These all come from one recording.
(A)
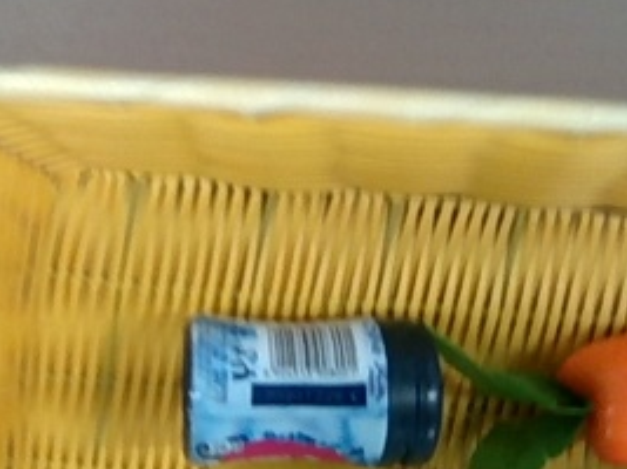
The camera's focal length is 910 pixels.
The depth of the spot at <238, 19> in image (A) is 30.5cm.
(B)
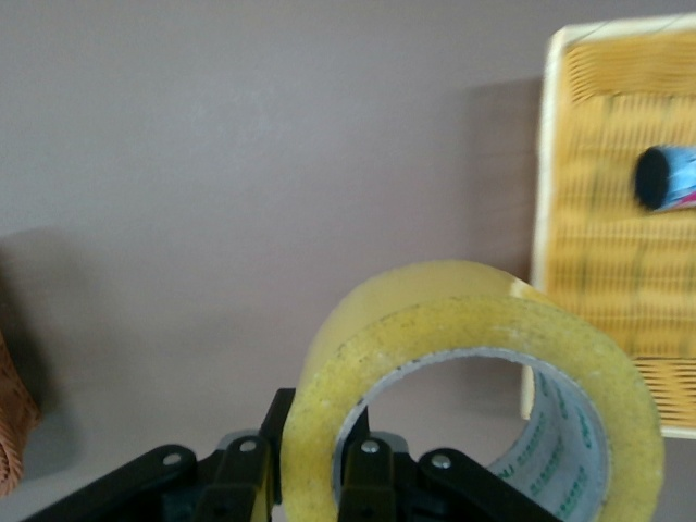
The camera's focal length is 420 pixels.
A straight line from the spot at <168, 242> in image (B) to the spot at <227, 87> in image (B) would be 14.9cm long.
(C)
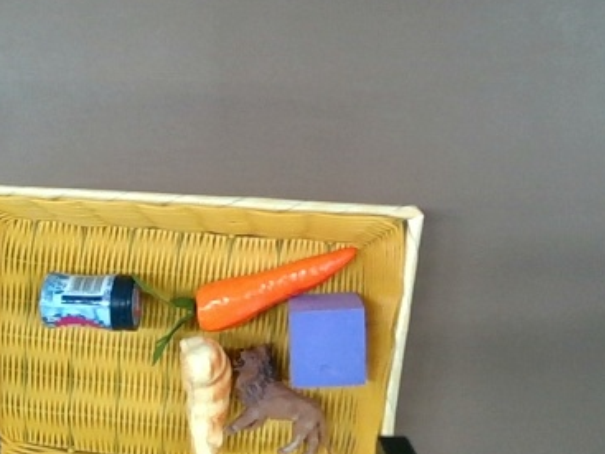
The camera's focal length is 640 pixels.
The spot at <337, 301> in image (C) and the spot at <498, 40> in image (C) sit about 25.1cm from each other.
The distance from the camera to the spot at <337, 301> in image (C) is 52.4cm.
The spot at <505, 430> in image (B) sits 38.6cm from the camera.
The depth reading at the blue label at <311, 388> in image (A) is 28.0cm.
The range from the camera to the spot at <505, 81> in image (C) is 54.3cm.
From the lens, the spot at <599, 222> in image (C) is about 55.8cm away.
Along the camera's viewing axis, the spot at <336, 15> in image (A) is 30.9cm out.
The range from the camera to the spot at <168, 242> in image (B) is 39.0cm.
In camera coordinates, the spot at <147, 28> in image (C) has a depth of 53.5cm.
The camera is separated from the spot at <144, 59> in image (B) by 36.6cm.
